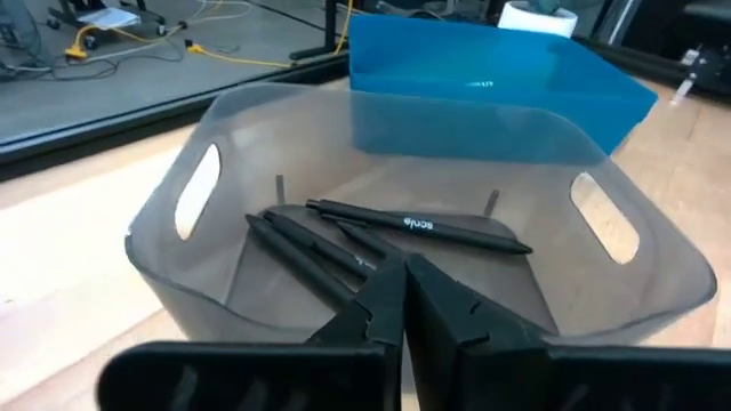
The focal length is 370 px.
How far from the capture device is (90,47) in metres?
2.343

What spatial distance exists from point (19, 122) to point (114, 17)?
1072 millimetres

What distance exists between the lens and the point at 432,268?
0.094 metres

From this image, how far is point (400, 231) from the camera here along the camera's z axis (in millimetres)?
243

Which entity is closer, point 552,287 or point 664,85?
point 552,287

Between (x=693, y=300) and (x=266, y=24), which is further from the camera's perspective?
(x=266, y=24)

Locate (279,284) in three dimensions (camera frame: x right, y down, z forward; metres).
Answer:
(-0.049, 0.041, 0.202)

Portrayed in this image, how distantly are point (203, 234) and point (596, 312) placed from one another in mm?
191

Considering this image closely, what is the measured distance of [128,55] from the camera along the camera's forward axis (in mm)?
2399

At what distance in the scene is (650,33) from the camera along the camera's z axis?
81.1 centimetres

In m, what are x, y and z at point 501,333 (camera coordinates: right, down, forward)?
(0.022, 0.021, 0.061)

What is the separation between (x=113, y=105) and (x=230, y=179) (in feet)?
7.204

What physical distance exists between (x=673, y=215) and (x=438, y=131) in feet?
0.704

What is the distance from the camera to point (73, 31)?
2.473 metres

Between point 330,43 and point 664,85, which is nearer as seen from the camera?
point 664,85

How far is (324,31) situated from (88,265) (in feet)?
10.906

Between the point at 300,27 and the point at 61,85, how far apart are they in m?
1.836

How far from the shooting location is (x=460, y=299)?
0.246 ft

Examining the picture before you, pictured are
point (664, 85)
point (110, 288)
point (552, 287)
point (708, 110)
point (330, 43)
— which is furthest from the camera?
point (330, 43)

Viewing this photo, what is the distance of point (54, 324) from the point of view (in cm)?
17.4

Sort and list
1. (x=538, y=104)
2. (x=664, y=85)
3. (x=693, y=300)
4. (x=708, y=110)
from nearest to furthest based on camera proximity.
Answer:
(x=693, y=300) → (x=538, y=104) → (x=708, y=110) → (x=664, y=85)

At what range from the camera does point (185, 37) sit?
8.996 ft

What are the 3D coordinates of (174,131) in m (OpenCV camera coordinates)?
(-0.166, -0.066, 0.313)
